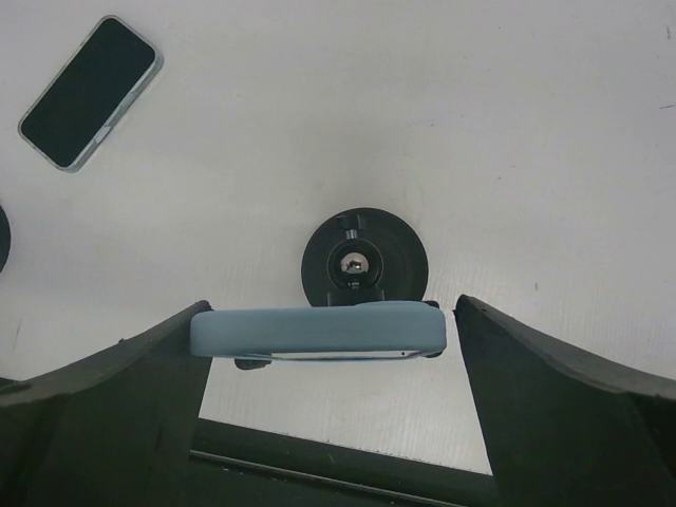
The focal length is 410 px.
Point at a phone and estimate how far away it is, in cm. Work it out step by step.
Position in the image: (113, 63)
Edges: (42, 154), (138, 34)
Size in pixels = √((138 - 42)² + (154 - 34)²) = 154 px
True size ≈ 14.8 cm
Depth = focal length × true size / size in pixels = 410 × 14.8 / 154 = 39.4 cm
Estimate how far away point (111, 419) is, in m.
0.082
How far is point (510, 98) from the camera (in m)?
0.374
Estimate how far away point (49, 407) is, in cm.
6.5
